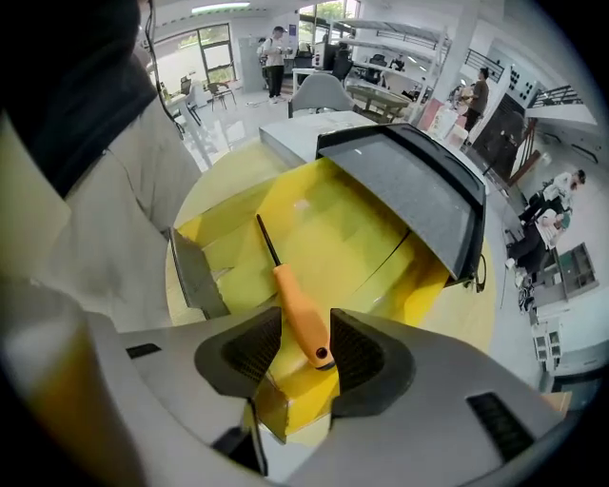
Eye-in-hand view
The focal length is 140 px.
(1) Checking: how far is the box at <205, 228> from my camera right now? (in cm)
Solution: 14.0
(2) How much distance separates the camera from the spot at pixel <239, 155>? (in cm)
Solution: 25.6
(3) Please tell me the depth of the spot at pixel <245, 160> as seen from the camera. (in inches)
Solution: 9.8
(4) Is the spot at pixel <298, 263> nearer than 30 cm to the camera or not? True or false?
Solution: True
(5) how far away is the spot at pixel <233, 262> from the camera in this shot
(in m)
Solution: 0.151
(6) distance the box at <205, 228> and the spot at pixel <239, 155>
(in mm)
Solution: 199
